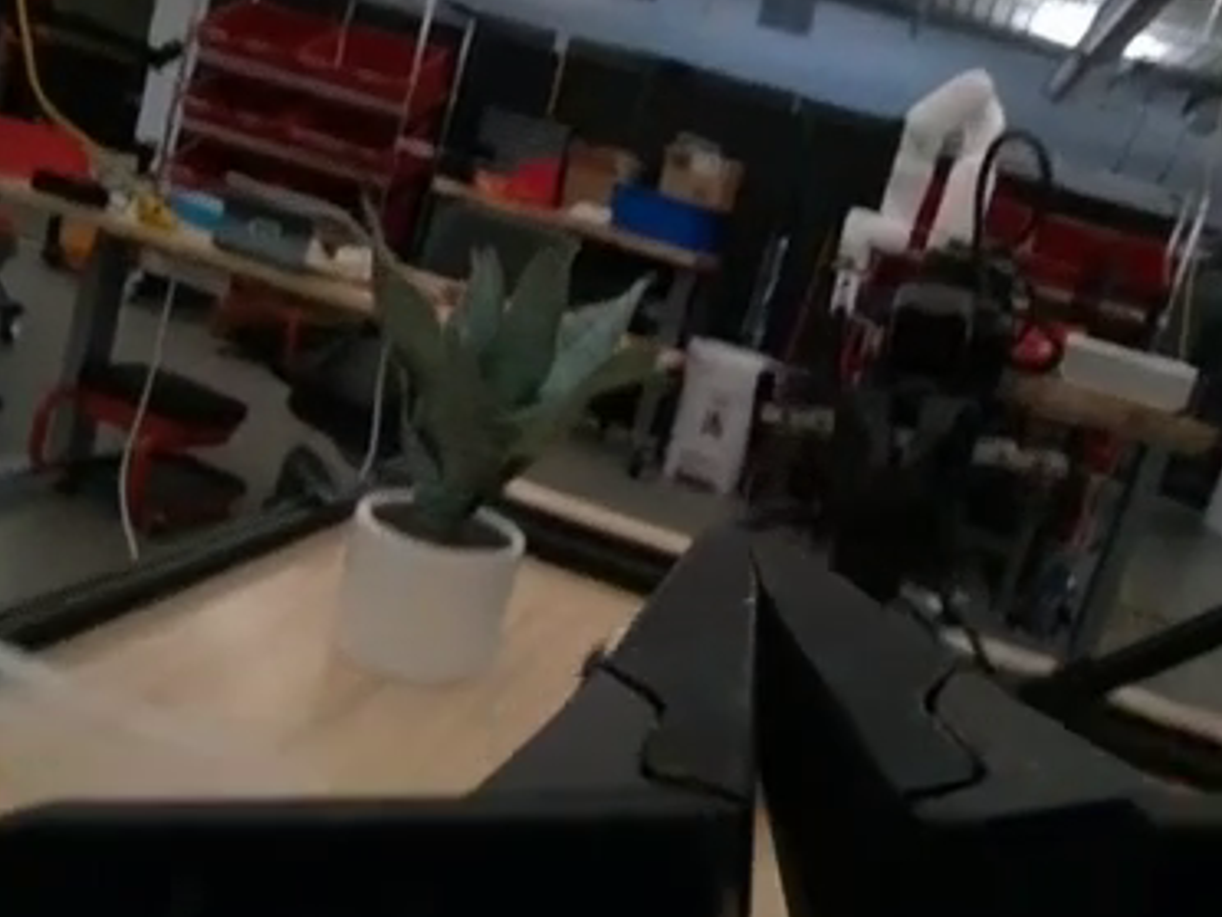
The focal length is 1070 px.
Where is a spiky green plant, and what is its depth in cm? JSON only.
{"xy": [507, 366], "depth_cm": 57.2}
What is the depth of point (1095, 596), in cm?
301.4
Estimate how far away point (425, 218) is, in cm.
503.2
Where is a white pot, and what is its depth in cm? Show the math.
Pixel: (422, 593)
Endpoints: (344, 572), (504, 608)
Size in the image = √((504 − 344)² + (608 − 572)²) = 164 px
Real size ≈ 8.9 cm
Distance = focal length × real size ÷ size in the image = 1070 × 8.9 ÷ 164 = 58.1 cm
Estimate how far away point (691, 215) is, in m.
4.832
